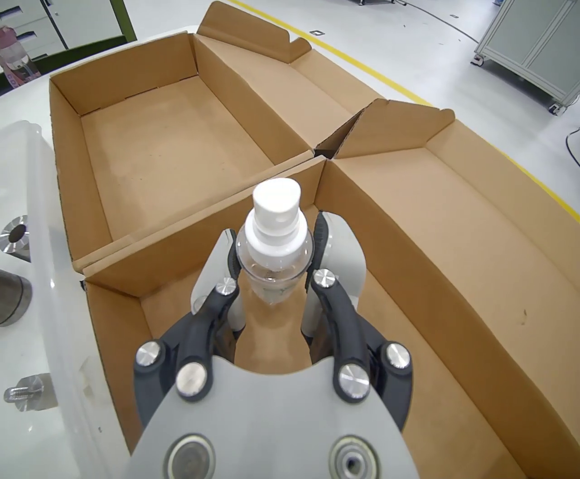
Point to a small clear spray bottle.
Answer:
(276, 236)

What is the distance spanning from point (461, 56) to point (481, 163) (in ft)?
8.47

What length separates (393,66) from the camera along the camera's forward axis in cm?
163.5

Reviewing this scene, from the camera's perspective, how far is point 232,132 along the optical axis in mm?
304

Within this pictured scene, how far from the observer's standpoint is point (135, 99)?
33.8 cm

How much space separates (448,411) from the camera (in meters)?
0.16

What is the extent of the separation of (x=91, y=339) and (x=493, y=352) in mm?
256

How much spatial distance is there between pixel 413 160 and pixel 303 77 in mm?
289

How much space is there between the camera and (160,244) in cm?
16.1

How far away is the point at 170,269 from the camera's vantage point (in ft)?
0.63

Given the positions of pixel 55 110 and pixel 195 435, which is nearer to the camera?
pixel 195 435

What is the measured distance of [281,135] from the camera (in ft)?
0.76

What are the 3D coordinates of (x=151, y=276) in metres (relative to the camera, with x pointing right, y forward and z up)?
(-0.111, 0.183, -0.039)

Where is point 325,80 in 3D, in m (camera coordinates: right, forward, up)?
(0.081, 0.398, 0.282)

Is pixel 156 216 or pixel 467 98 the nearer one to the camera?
pixel 156 216

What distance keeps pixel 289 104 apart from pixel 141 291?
0.25 metres

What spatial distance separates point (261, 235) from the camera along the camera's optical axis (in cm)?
8.8

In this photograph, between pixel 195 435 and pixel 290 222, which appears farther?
pixel 290 222
